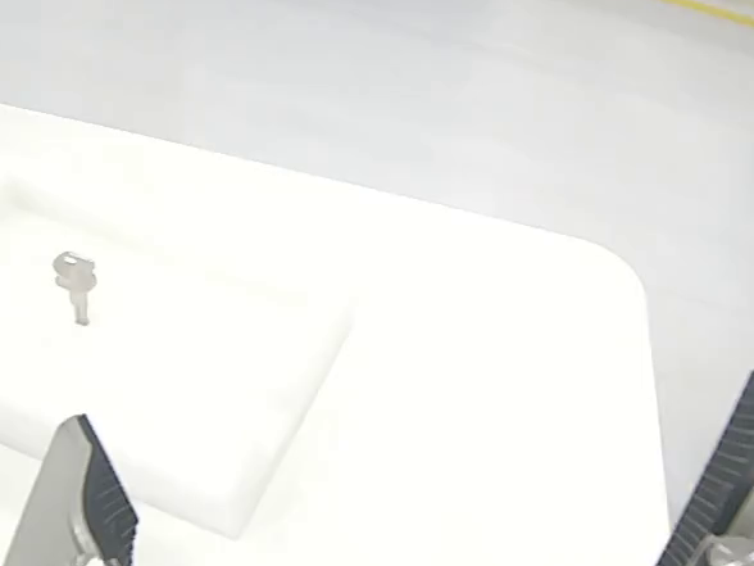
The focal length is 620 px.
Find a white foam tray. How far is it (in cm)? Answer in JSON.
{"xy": [200, 360], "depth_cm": 35.2}
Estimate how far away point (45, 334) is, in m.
0.353
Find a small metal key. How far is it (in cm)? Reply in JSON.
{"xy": [76, 275], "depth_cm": 34.5}
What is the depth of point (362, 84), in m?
1.870
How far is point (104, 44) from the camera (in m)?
1.769
